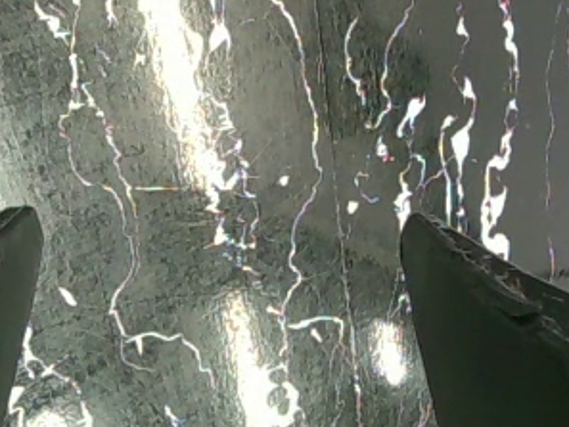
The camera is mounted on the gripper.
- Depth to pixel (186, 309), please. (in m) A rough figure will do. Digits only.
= 0.30
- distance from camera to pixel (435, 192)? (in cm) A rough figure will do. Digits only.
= 39
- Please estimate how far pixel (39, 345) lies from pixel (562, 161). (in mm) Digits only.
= 340
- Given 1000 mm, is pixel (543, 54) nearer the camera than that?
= yes
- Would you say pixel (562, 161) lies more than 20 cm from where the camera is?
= yes
